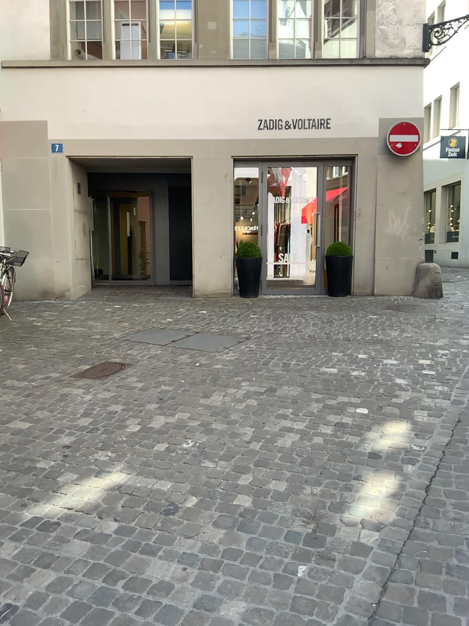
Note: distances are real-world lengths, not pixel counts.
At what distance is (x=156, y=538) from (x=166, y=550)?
0.33 feet

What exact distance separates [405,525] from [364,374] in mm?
2253

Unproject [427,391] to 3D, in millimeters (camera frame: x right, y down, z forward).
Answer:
(1497, 624, 4051)

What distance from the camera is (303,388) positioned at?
165 inches

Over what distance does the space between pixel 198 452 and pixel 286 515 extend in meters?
0.82

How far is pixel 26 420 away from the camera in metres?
3.63

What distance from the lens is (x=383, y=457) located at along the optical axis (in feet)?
9.84

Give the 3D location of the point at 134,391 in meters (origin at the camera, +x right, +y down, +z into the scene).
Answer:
(-0.81, 0.64, 4.18)

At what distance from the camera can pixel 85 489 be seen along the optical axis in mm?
2703

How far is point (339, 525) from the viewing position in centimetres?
234

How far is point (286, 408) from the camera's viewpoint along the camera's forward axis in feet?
12.3

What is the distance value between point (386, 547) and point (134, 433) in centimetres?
179

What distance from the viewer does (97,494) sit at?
265 cm

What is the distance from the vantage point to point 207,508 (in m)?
2.50

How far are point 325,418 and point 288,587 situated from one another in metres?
1.69

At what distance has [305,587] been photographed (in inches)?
77.4

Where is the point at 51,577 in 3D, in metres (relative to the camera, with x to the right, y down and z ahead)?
(-0.73, 1.05, 2.06)
